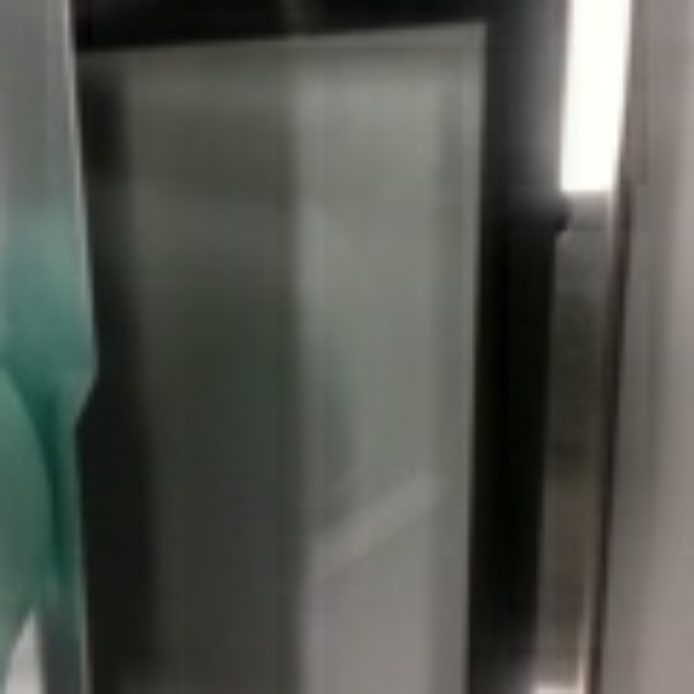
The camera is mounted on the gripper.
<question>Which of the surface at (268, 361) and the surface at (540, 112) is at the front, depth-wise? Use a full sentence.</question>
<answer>From the camera's viewpoint, the closer of the surface at (268, 361) and the surface at (540, 112) is the surface at (540, 112).</answer>
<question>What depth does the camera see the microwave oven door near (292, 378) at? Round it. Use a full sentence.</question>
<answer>From the lens, the microwave oven door near (292, 378) is about 26 cm away.</answer>
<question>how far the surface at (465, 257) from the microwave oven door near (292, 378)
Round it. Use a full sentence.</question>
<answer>Going straight from the surface at (465, 257) to the microwave oven door near (292, 378) covers 6 cm.</answer>
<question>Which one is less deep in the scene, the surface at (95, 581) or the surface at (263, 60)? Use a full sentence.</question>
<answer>In the comparison between the surface at (95, 581) and the surface at (263, 60), the closer to the camera is the surface at (263, 60).</answer>
